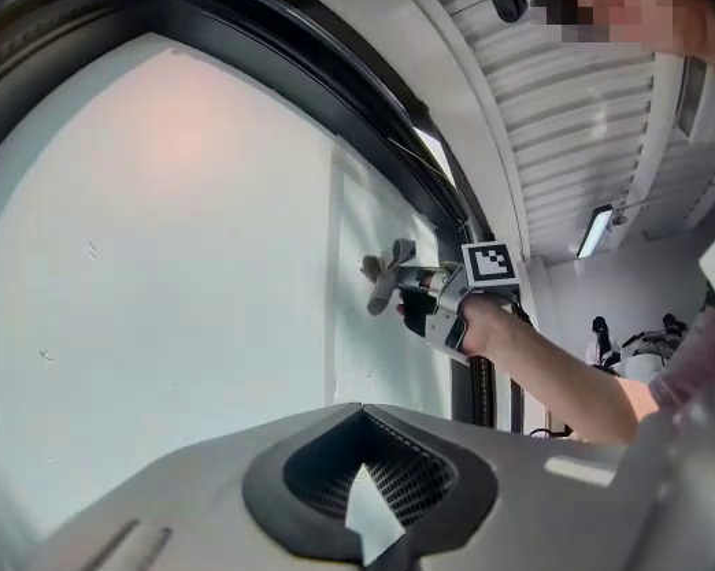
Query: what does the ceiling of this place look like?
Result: white and ribbed, like corrugated panels
Query: So is the point at pixel (385, 271) further from the camera than 40 cm, would you say?
Result: no
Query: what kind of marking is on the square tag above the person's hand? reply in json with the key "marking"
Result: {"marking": "black and white blocky fiducial pattern"}
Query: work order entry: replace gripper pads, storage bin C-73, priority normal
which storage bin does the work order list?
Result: the work order lists storage bin C-73.
Query: In this image, is the spot at pixel (495, 333) over 50 cm away from the camera?
Result: no
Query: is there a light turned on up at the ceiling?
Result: yes, there is
Query: Determine whether the spot at pixel (406, 251) or the spot at pixel (311, 304) is closer to the camera.
Result: the spot at pixel (311, 304)
Query: Guess how far the spot at pixel (181, 364) is from the lens.
Result: 12.1 cm
